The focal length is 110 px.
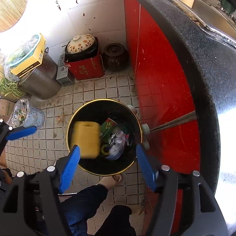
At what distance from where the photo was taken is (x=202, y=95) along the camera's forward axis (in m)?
0.077

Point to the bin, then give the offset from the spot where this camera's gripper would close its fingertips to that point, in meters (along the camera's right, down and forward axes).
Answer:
(103, 101), offset (-0.035, -0.089, 0.225)

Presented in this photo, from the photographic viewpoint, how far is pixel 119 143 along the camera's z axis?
496mm

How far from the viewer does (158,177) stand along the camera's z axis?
71mm

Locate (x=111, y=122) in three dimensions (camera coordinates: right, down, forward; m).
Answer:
(-0.030, 0.020, 0.513)

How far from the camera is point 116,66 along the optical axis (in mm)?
801

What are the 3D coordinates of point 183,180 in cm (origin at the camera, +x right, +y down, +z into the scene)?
(5.1, 4.7, 6.4)

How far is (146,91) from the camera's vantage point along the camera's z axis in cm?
46.7

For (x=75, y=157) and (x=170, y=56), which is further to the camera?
(x=170, y=56)

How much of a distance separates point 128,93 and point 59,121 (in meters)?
0.620

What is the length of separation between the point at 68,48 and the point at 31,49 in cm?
27.5

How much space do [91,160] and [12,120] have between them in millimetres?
808

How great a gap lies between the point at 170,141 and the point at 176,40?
0.723 feet

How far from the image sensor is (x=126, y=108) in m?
0.342

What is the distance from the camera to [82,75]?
84.1 centimetres

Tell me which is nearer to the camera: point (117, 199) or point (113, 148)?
point (113, 148)

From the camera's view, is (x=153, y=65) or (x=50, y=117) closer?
(x=153, y=65)

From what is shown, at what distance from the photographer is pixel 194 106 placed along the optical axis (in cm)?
9.5
